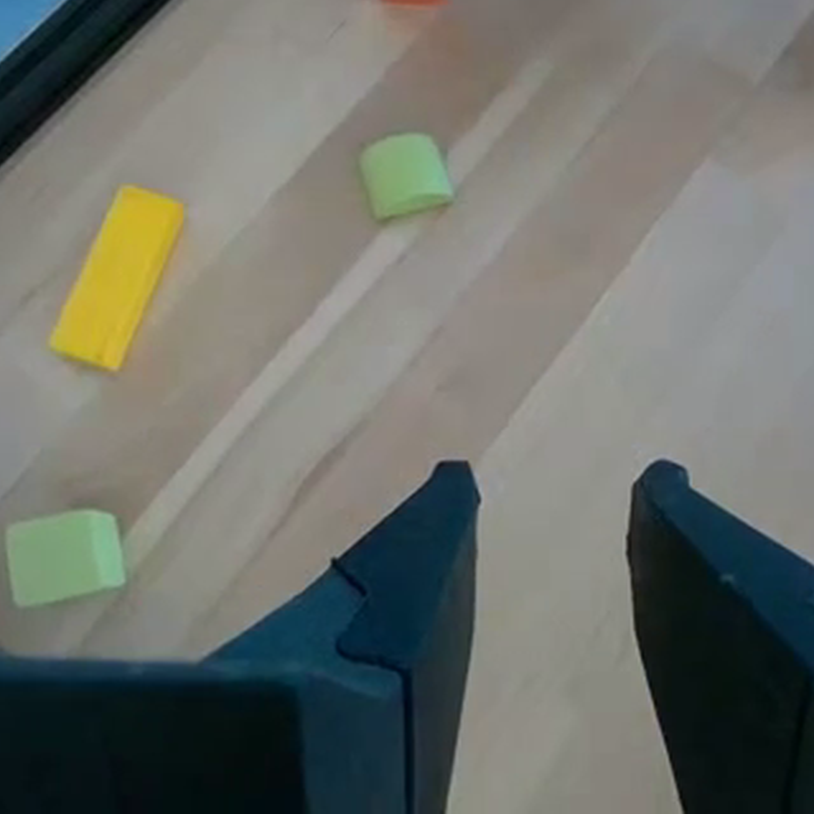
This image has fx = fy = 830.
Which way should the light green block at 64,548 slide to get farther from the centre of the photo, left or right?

left

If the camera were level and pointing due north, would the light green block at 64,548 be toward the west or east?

west

